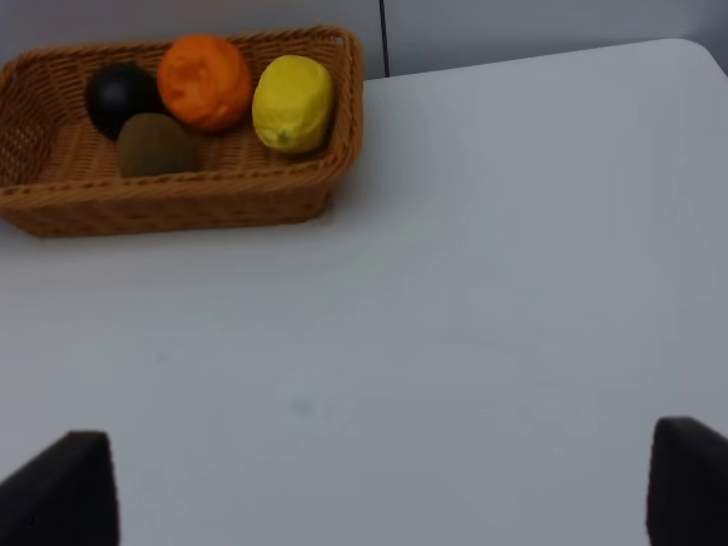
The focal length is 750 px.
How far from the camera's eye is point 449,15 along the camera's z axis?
26.56 inches

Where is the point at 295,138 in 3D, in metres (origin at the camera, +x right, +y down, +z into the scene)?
(-0.051, -0.100, 0.559)

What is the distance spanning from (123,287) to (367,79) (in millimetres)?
319

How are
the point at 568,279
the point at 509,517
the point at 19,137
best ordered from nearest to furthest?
the point at 509,517
the point at 568,279
the point at 19,137

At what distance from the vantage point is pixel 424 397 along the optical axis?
0.446 meters

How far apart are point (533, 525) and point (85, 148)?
1.570 feet

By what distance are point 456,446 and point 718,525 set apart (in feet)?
1.082

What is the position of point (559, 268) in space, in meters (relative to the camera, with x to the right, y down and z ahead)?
(0.130, -0.003, 0.505)

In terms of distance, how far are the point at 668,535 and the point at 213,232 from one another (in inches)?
18.91

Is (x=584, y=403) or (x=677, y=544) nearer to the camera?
(x=677, y=544)

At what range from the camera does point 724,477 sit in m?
0.096

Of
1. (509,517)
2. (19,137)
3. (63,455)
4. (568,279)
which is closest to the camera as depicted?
(63,455)

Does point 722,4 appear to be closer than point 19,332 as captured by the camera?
No

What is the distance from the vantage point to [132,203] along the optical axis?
52.7cm

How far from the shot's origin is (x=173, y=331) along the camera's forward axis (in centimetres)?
49.9

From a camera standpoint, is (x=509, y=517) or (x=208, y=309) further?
(x=208, y=309)

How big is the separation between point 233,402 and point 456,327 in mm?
146

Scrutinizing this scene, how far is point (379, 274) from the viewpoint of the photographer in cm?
51.6

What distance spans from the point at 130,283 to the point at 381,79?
0.960 feet

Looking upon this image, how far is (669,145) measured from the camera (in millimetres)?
577

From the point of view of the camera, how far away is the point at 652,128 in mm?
595

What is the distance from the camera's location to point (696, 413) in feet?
1.384

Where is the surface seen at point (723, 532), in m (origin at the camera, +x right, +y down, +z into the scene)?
(0.046, 0.033, 0.098)
